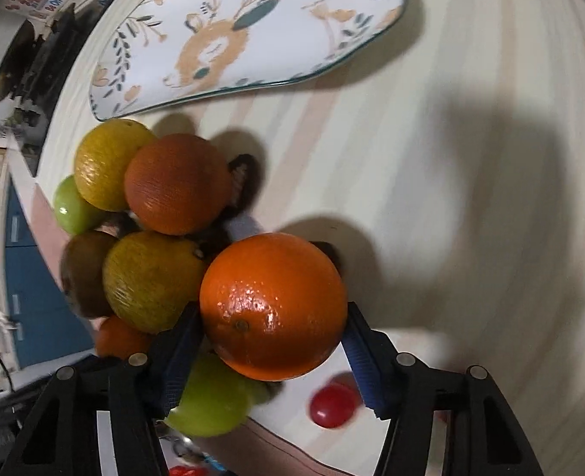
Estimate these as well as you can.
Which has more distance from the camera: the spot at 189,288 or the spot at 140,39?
the spot at 140,39

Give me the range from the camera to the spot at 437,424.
10.7 centimetres

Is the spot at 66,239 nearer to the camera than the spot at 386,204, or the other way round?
the spot at 386,204

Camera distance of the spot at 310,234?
13.3 centimetres

